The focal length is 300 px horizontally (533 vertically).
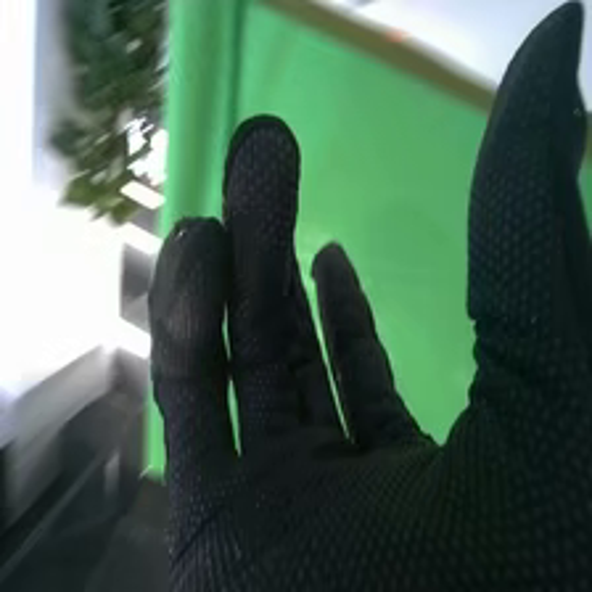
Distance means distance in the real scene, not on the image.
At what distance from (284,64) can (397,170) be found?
490mm

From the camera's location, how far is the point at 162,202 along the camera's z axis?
1.226 metres

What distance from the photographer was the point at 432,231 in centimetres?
107.8

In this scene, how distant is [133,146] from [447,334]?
2540 millimetres

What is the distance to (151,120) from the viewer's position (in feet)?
8.246

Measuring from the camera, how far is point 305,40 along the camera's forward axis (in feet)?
3.678

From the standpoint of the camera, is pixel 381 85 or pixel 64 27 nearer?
pixel 381 85

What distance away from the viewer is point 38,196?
90.76 inches

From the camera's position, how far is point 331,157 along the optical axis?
3.710 feet

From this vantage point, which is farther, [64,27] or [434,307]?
[64,27]

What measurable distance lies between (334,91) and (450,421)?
0.831 meters

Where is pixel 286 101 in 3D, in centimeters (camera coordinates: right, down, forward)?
(-4.7, -42.0, 115.7)

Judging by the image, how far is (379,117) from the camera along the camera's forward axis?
1086 mm

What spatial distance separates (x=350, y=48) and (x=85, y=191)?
243.2 centimetres

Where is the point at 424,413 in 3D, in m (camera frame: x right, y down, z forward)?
(0.486, 0.261, 1.154)

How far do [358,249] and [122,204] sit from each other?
2.315 meters

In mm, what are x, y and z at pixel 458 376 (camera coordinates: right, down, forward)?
(597, 174, 1112)

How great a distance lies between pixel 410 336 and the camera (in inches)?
44.61

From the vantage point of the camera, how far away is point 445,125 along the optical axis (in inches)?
41.03

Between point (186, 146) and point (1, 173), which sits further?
point (1, 173)

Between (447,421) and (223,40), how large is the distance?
1.213 m
